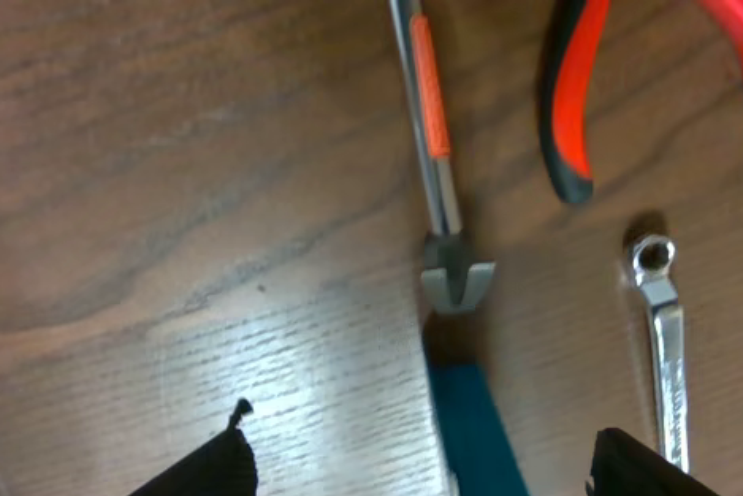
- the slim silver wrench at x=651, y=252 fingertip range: 5.0 in.
